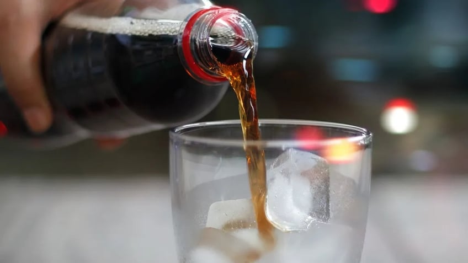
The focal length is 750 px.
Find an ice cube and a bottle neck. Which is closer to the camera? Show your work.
Ice cube: at (297, 191), depth ≈ 28.1 cm
Bottle neck: at (213, 38), depth ≈ 33.1 cm
Comparison: 28.1 < 33.1
Closer: ice cube
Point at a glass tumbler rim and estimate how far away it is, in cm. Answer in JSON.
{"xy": [267, 143], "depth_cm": 26.8}
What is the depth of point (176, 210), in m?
0.296
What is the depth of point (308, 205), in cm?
28.1
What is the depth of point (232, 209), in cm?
28.6
